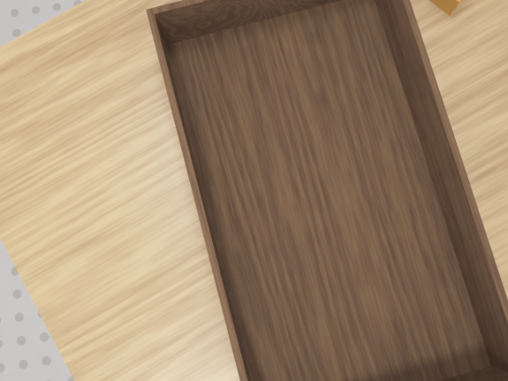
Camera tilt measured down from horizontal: 82 deg
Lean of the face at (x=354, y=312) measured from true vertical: 90 deg
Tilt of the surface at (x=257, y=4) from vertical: 0 deg
